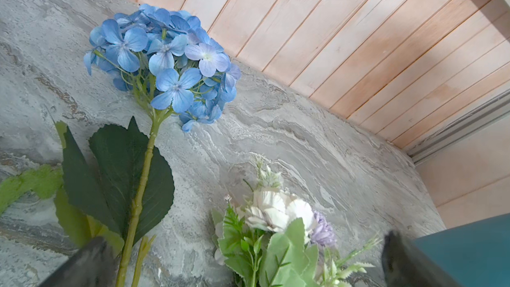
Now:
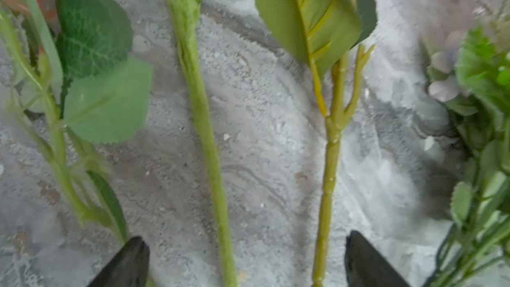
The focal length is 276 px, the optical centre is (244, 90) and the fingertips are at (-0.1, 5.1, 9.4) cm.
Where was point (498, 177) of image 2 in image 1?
out of view
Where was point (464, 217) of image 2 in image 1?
out of view
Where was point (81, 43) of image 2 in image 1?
out of view
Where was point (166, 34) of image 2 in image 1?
out of view
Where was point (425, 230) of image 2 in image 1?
out of view
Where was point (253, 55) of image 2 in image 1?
[44, 263]
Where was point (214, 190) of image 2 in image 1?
out of view
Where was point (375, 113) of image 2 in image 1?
out of view
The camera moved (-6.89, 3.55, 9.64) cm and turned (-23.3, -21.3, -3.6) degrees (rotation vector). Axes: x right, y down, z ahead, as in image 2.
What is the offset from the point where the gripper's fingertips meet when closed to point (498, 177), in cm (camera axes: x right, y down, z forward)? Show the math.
In image 1: out of view, so can't triangulate
Depth ≈ 16.7 cm
Right of the camera ≈ 15.4 cm
Down from the camera ≈ 4.9 cm
From the fingertips = (right, down, depth) − fingertips = (15.4, 4.9, 16.7) − (-0.1, 5.1, 9.4) = (15.5, -0.2, 7.3) cm
Is that point where the fingertips would close? no
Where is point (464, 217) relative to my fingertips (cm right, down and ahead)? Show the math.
In image 1: out of view, so can't triangulate
Depth ≈ 16.8 cm
Right of the camera ≈ 13.4 cm
Down from the camera ≈ 7.2 cm
From the fingertips = (right, down, depth) − fingertips = (13.4, 7.2, 16.8) − (-0.1, 5.1, 9.4) = (13.5, 2.1, 7.4) cm
Is that point where the fingertips would close? no
